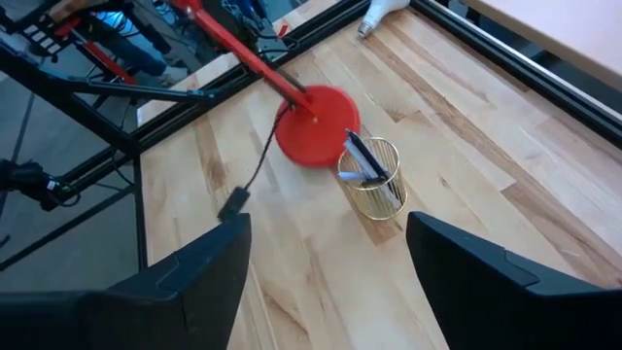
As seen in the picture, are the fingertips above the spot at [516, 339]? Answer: Yes.
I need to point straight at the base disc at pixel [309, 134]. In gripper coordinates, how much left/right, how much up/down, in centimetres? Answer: 1.3cm left, 6.9cm down.
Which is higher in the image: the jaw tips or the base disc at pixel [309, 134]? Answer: The base disc at pixel [309, 134].
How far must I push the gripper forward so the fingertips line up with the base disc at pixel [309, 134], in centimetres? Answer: Approx. 43.2cm.
